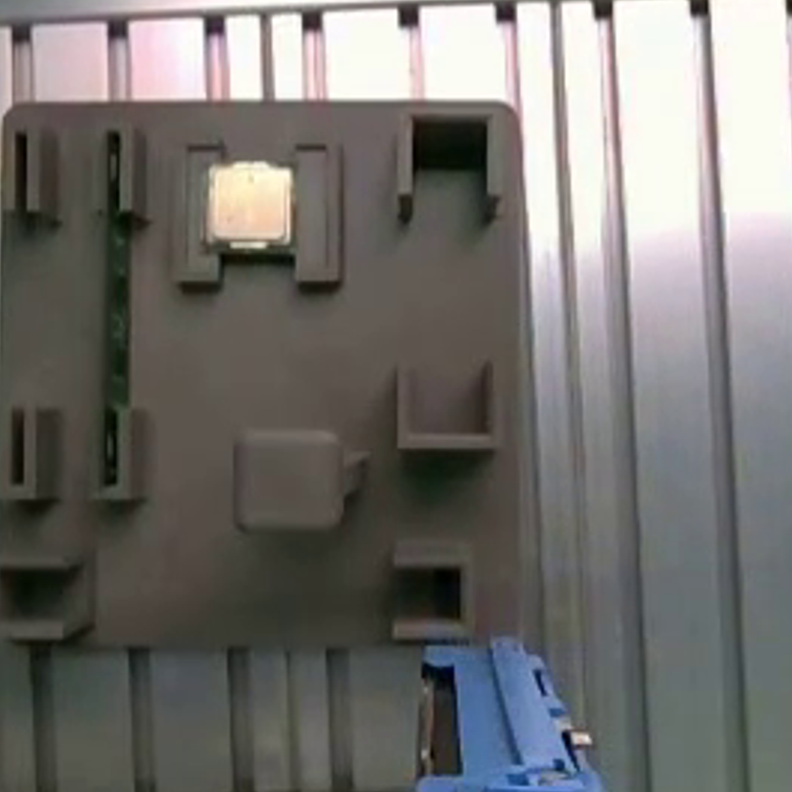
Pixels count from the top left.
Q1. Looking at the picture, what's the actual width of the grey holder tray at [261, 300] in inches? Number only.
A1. 8.1

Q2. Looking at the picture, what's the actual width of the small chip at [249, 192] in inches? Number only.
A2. 1.3

